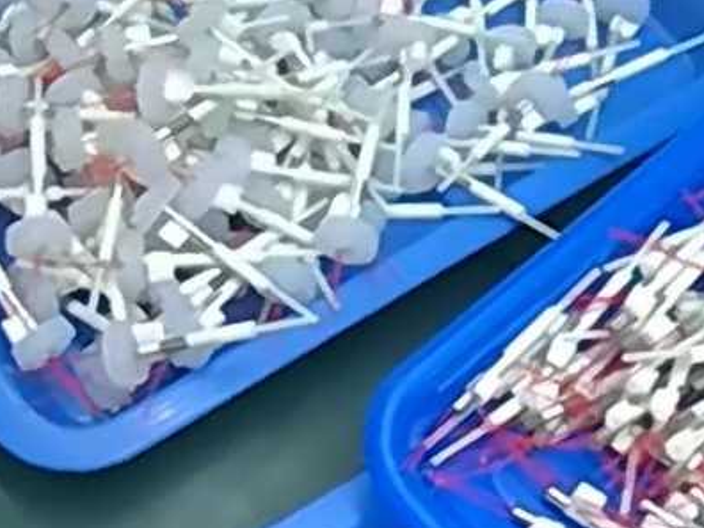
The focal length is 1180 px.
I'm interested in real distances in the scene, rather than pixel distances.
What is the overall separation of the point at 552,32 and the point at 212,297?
0.19 metres

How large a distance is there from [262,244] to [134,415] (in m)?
0.07

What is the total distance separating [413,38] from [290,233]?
0.10 meters

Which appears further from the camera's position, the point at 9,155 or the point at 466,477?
the point at 9,155

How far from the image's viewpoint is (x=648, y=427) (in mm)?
348

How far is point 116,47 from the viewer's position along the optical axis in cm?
42.4

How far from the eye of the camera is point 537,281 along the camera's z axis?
14.30 inches

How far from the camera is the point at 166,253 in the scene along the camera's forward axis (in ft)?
1.25

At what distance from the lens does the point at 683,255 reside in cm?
37.3

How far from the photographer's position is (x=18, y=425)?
14.55 inches

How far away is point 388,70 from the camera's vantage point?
1.454 feet

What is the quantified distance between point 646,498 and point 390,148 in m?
0.15

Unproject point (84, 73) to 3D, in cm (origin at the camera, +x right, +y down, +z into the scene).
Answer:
(-9.5, -6.8, 41.5)

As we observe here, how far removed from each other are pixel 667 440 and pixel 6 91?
0.25 m

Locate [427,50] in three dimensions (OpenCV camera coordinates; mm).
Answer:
(28, -80, 445)

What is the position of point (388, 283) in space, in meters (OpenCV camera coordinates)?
(0.012, 0.006, 0.400)

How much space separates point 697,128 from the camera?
393 mm

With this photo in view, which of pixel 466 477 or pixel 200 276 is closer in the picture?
pixel 466 477

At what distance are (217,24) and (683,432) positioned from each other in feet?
0.67

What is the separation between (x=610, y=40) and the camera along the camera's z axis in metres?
0.48
